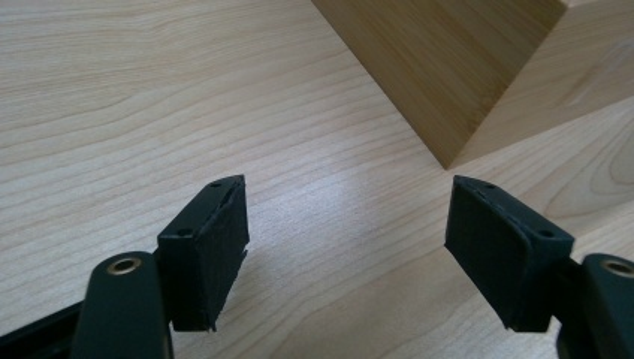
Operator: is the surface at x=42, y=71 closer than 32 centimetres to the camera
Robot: yes
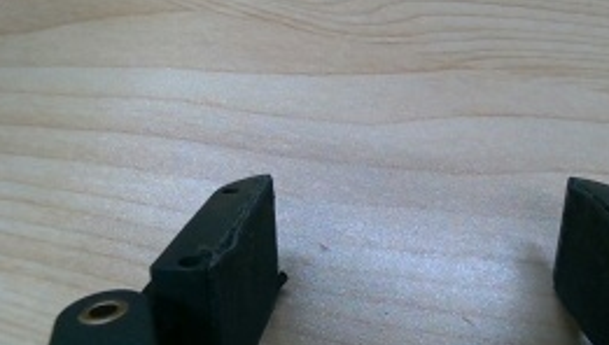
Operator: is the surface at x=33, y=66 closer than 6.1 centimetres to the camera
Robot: no
